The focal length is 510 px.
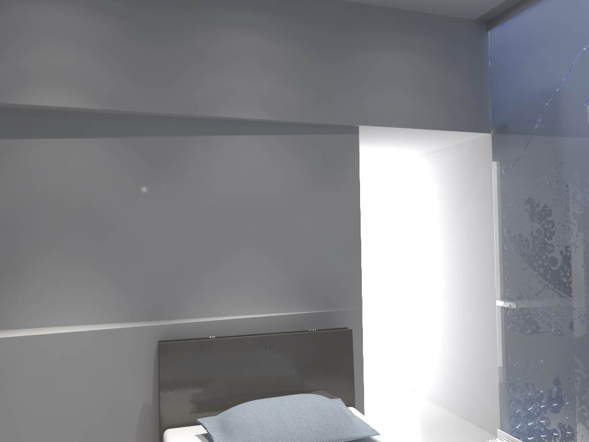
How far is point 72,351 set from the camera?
7.95 ft

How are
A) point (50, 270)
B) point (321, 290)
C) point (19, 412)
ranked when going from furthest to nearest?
point (321, 290) → point (50, 270) → point (19, 412)

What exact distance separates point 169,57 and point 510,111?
6.80 feet

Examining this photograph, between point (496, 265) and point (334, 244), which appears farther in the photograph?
point (496, 265)

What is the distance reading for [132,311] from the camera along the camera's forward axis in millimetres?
2681

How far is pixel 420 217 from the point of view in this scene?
4.24m

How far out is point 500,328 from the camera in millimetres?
3284

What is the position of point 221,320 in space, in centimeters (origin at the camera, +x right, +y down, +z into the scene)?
(-39, 53, 272)

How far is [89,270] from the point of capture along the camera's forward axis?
263 cm

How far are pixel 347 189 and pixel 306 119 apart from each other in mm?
477

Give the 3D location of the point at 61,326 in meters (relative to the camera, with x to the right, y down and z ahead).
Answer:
(-1.18, 0.53, 2.58)

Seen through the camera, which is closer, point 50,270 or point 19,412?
point 19,412

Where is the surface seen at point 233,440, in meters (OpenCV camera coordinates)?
(-0.25, 0.90, 2.10)

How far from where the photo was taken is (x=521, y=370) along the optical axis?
3.10 m

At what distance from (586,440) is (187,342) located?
6.97ft

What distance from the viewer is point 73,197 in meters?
2.62

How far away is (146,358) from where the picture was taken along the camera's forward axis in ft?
8.39

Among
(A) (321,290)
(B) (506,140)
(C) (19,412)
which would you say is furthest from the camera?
(B) (506,140)

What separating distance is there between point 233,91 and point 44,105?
96 cm

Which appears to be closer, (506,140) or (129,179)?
(129,179)

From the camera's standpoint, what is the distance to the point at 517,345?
10.3 ft

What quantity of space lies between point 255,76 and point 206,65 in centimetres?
28

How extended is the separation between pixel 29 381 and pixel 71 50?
161cm
